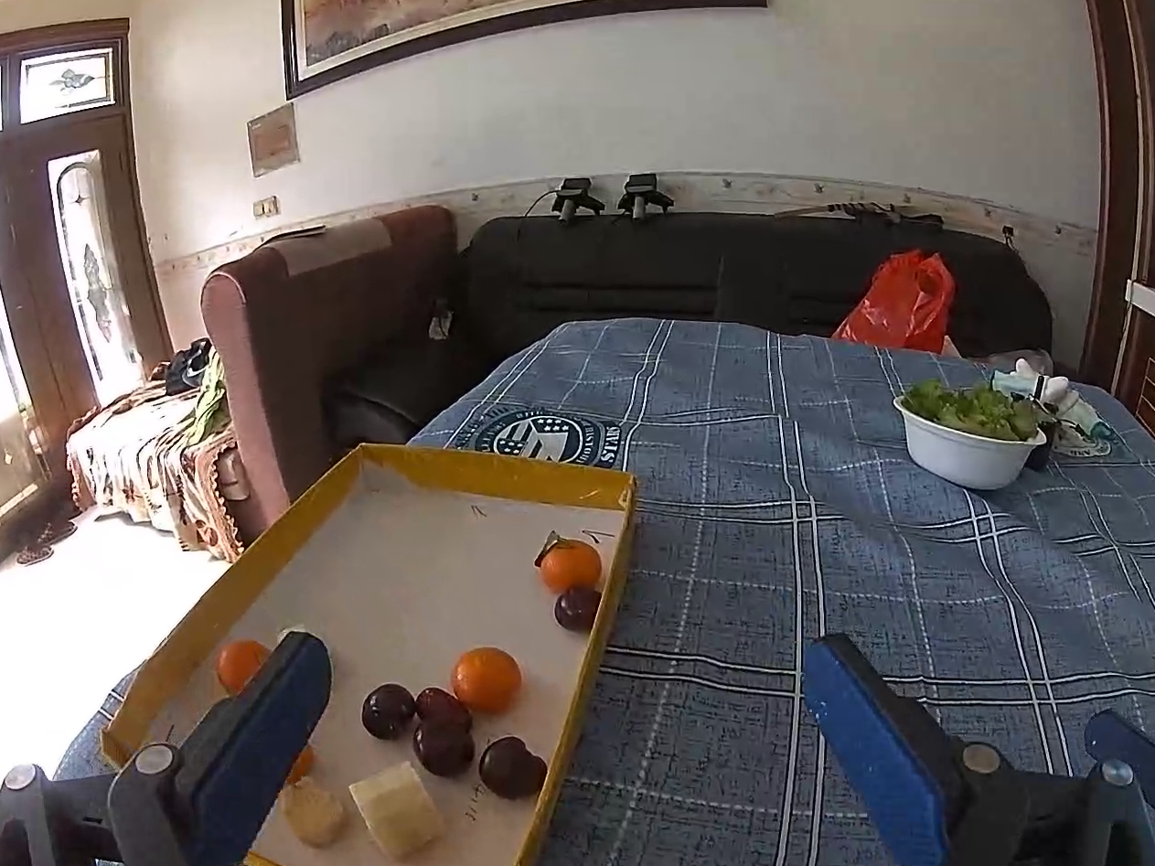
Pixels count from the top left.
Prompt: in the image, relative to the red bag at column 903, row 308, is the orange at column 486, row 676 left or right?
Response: left

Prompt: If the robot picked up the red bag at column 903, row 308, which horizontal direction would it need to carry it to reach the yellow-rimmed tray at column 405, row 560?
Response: left

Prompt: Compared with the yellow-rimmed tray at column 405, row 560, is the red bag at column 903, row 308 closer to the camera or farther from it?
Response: farther

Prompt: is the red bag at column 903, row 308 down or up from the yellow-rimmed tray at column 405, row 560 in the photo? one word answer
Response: up

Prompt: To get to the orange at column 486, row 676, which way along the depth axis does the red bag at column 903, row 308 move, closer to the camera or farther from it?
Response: closer

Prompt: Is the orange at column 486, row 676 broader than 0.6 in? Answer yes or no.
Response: yes

